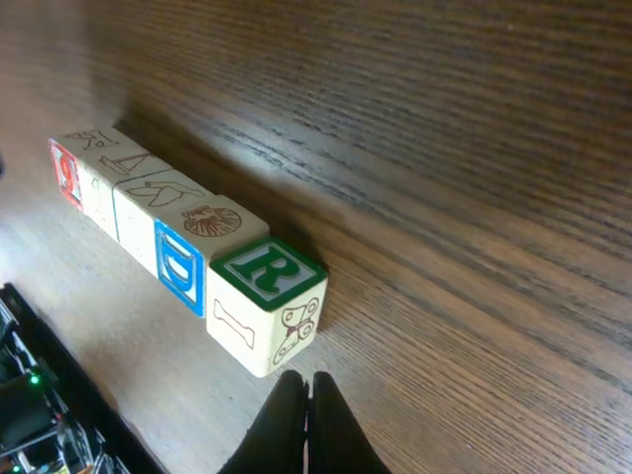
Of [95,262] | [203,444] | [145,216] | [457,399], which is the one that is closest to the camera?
[457,399]

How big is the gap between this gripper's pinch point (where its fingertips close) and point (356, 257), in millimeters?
51

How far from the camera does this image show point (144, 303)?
0.266m

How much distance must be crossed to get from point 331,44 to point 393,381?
0.105 meters

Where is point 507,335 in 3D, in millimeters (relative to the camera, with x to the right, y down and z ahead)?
(48, 25, 109)

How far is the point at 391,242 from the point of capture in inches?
4.85

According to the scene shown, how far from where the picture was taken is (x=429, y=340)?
12.6cm

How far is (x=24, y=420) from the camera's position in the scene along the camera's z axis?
1.446 ft

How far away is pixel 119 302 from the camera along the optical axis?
0.976 feet

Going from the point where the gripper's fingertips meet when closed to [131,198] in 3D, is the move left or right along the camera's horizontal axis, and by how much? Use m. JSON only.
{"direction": "left", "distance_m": 0.066}

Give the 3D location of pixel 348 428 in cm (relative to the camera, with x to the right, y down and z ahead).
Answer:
(0.5, 3.0, 6.7)

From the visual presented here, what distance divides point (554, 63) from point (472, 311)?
61 mm

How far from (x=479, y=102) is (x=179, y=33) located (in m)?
0.115

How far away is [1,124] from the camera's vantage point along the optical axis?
0.348 metres

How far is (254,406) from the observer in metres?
0.213

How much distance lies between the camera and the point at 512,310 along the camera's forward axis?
0.106m

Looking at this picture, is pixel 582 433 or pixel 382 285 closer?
pixel 582 433

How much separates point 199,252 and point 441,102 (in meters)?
0.084

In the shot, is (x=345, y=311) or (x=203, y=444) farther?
(x=203, y=444)

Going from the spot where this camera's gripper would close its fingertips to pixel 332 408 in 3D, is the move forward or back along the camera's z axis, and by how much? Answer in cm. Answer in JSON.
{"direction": "back", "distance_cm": 2.1}

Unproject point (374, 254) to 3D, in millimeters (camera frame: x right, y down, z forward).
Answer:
(17, 5, 129)

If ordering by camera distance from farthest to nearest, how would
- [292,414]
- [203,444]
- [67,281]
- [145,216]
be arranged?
1. [67,281]
2. [203,444]
3. [145,216]
4. [292,414]

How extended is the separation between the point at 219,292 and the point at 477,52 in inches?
3.83

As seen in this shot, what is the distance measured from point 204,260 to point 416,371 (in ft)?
0.246

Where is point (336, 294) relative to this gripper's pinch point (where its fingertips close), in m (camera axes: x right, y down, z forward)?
(0.010, -0.015, 0.051)

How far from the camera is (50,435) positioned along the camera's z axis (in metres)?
0.466
